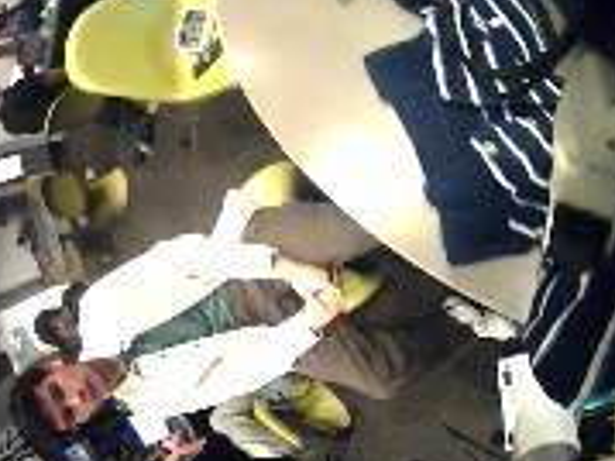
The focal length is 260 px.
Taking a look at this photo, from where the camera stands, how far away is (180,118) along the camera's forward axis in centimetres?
163.1

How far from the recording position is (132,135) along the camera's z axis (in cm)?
170.3

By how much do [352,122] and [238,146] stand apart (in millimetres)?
1272

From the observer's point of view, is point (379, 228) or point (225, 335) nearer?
point (379, 228)

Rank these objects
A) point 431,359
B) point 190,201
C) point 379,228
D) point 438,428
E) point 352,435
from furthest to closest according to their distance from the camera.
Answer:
point 190,201, point 352,435, point 438,428, point 431,359, point 379,228

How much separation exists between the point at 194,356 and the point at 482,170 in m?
0.702

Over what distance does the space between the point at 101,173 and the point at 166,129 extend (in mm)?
1498

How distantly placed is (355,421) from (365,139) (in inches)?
61.35

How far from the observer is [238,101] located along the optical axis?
4.509ft

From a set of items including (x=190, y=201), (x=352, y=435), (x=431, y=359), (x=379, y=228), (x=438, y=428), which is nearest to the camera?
(x=379, y=228)

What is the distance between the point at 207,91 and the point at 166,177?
4.203 feet

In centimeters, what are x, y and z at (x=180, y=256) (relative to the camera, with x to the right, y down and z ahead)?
(-33.9, 5.7, 64.1)

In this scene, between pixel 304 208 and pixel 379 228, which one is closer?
pixel 379 228

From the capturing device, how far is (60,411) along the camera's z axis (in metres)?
0.290

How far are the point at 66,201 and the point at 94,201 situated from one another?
1.808 ft

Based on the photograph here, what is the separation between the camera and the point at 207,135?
153.9 centimetres

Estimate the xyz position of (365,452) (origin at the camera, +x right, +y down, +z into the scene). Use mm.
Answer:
(408, 1255, 1143)

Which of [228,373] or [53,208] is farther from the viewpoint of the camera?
[53,208]

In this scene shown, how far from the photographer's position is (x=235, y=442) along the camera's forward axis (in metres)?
0.911

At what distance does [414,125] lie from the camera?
247mm

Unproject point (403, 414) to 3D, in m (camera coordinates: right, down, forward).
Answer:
(0.555, 0.922, 1.106)

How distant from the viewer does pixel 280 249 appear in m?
0.651

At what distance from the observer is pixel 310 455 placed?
88.8 cm
